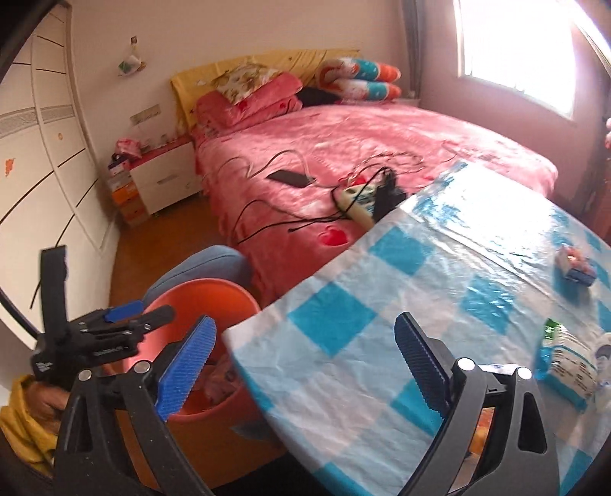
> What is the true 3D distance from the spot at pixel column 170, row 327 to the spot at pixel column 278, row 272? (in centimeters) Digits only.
22.7
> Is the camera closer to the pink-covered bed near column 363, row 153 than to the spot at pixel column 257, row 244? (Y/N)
N.
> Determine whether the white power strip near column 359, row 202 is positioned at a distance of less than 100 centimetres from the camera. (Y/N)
Y.
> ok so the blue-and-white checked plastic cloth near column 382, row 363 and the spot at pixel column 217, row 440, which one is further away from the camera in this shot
spot at pixel column 217, row 440
